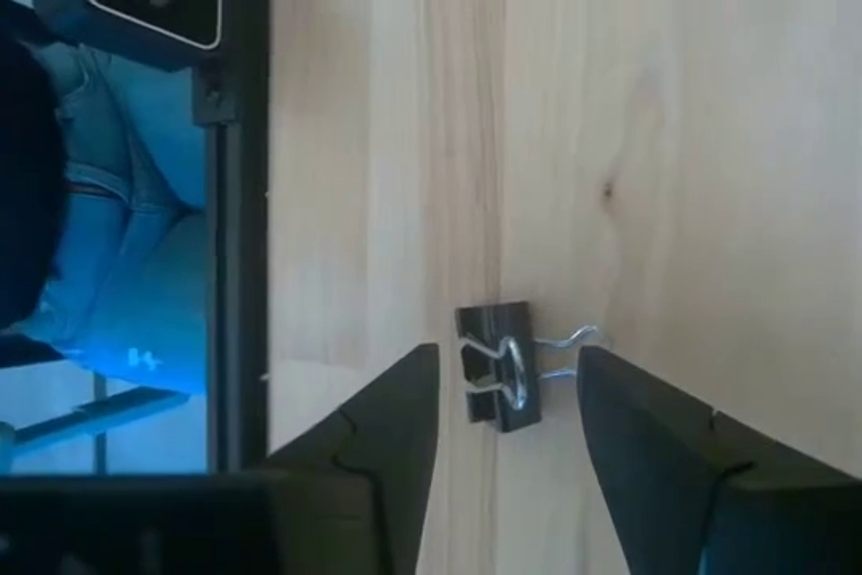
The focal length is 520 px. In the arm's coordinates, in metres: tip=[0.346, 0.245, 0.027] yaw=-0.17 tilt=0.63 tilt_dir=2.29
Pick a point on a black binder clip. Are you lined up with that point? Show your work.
Black binder clip: pixel (498, 344)
Spot straight below the gripper: (571, 358)
Offset right in the image ≈ -0.015 m
Offset up in the image ≈ 0.005 m
Image right, in the arm's axes = (cos(yaw), sin(yaw)) = (cos(-0.17), sin(-0.17)) = (0.986, -0.169)
Image up, in the arm's axes = (-sin(yaw), cos(yaw)) = (0.169, 0.986)
Move = offset right × image right + offset up × image up = -0.015 × (0.986, -0.169) + 0.005 × (0.169, 0.986) = (-0.014, 0.007) m
Goal = tip + move = (0.346, 0.245) + (-0.014, 0.007) = (0.332, 0.252) m
Length of the move = √((-0.014)² + 0.007²) = 0.016 m
Lined up (within 0.02 m)? 0.016 < 0.02, so yes
